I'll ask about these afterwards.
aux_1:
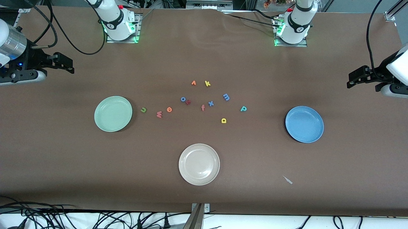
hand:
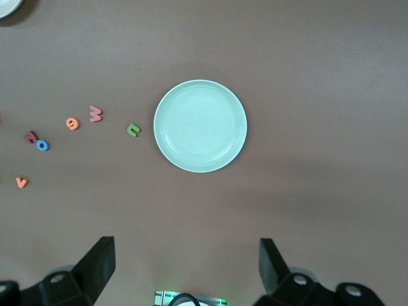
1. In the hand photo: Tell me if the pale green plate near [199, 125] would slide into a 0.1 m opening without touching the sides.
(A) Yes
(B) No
B
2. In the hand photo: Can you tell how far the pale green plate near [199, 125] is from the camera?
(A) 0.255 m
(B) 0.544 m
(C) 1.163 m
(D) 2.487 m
B
